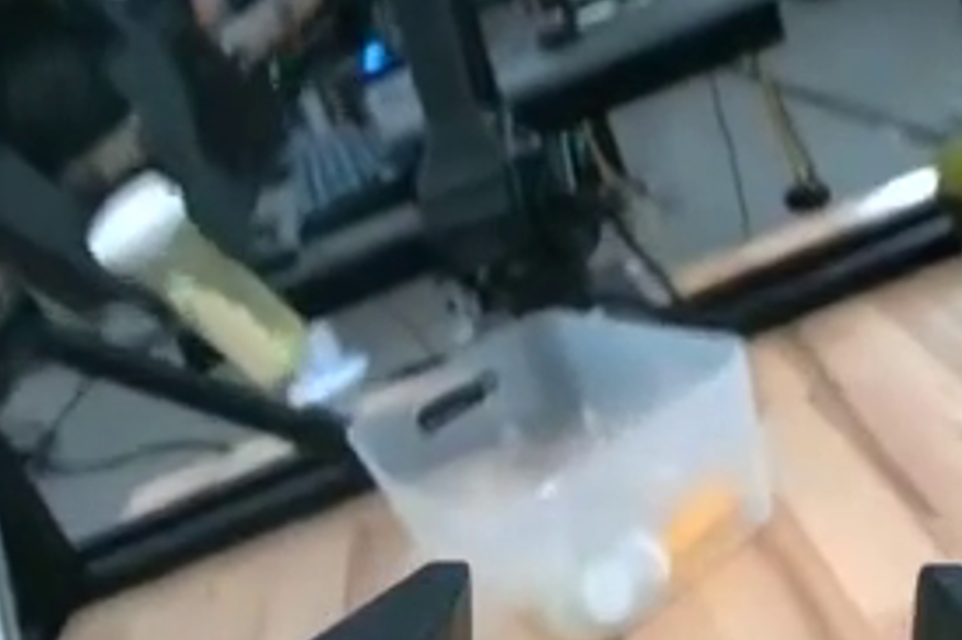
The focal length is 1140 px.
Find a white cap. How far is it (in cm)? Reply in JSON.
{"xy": [138, 225], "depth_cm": 31.1}
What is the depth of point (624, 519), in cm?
47.3
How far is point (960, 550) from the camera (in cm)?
45.6
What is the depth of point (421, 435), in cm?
58.0
